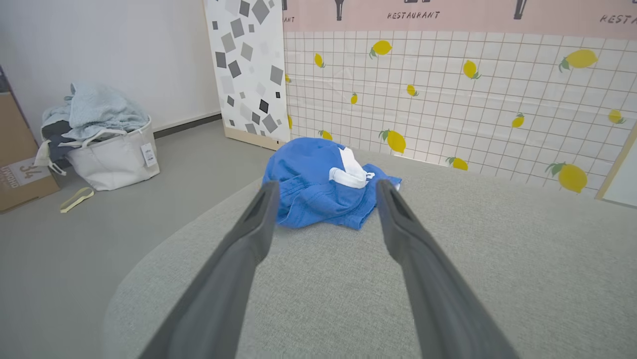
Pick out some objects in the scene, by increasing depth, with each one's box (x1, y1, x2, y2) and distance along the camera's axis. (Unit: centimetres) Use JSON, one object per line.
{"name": "blue cloth garment", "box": [263, 138, 402, 230], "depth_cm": 35.1}
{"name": "blue cloth garment", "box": [42, 82, 149, 141], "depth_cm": 103.2}
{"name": "blue cloth garment", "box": [48, 135, 75, 163], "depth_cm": 104.8}
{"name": "white fabric basket", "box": [67, 117, 160, 190], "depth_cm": 111.6}

